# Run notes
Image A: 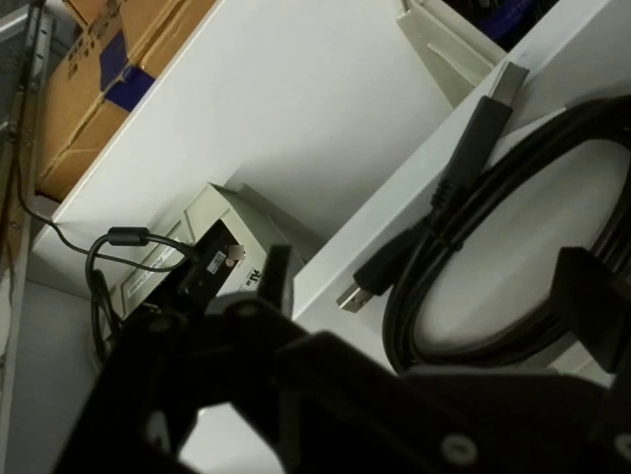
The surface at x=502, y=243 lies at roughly 23 cm from the camera.
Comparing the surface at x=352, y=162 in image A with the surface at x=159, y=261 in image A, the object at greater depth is the surface at x=352, y=162 in image A.
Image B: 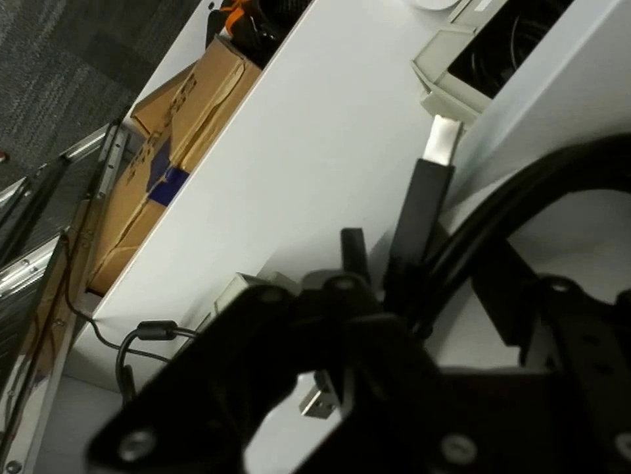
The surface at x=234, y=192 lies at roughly 52 cm from the camera.
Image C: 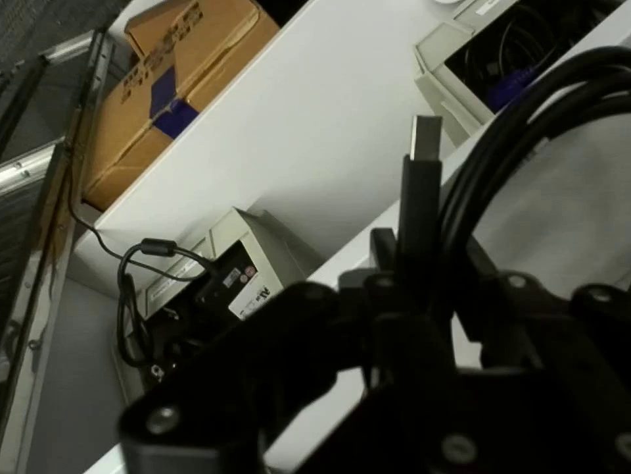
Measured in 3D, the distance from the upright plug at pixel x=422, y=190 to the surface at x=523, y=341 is 6 cm.
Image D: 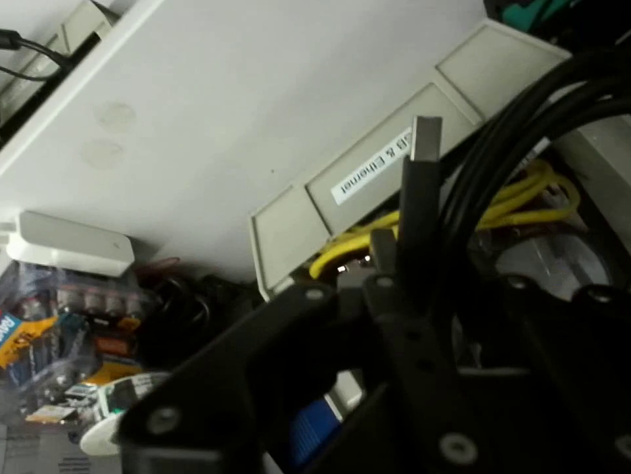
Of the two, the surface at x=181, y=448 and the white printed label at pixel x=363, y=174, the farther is the white printed label at pixel x=363, y=174.
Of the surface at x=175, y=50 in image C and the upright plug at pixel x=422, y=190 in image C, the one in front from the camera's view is the upright plug at pixel x=422, y=190 in image C.
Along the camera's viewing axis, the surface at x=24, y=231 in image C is 62 cm out.
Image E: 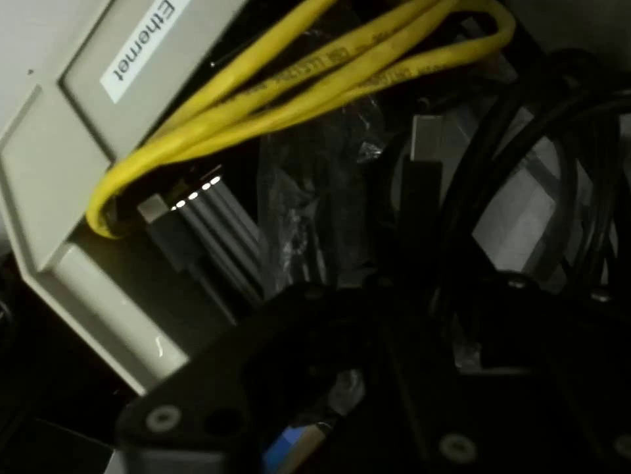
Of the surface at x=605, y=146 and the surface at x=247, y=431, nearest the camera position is the surface at x=247, y=431.
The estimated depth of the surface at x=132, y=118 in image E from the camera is 16 cm.
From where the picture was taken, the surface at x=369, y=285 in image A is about 20 cm away.
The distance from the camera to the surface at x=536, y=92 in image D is 14 cm.
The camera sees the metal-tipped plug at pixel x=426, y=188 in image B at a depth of 14 cm.
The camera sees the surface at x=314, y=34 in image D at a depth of 28 cm.
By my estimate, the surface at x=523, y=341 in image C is 10 cm from the camera.
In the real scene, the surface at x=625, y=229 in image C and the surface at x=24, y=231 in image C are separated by 65 cm, point to point.
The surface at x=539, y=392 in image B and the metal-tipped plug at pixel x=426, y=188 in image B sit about 7 cm from each other.
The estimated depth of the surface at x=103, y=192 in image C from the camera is 69 cm.
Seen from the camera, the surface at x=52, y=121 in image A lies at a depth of 70 cm.
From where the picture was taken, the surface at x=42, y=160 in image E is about 18 cm away.
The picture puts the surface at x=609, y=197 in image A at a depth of 24 cm.
